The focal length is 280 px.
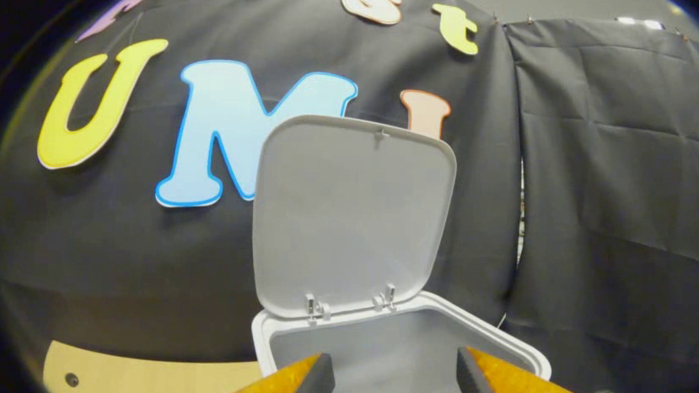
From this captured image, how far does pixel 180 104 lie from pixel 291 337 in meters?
0.499

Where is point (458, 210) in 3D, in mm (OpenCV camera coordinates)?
(298, 38, 699)

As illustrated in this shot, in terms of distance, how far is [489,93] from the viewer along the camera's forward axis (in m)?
0.737

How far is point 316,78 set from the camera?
0.549 m

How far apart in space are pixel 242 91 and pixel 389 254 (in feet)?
1.486

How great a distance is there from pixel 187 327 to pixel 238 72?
59.2 centimetres

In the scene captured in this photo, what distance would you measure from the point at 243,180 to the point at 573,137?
0.930 metres

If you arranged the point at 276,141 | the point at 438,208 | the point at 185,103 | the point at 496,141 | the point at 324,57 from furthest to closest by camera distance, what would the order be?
the point at 496,141
the point at 324,57
the point at 185,103
the point at 438,208
the point at 276,141

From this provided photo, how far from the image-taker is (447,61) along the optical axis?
26.62 inches

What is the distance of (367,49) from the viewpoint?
588 millimetres

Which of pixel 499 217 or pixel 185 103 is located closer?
pixel 185 103

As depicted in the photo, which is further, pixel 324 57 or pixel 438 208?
pixel 324 57

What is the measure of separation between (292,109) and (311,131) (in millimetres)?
358

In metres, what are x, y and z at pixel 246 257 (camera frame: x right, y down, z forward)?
(-0.200, 0.124, 0.478)

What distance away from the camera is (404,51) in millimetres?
621

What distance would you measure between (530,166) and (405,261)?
0.721 m

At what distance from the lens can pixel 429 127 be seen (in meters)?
0.679

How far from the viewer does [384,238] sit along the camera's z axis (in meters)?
0.260

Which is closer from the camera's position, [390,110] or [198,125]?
[198,125]

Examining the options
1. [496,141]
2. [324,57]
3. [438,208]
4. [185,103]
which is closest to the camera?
[438,208]

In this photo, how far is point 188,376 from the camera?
0.365m

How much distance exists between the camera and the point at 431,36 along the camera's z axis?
648 millimetres

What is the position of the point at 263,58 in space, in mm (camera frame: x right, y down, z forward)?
(-193, -345, 496)
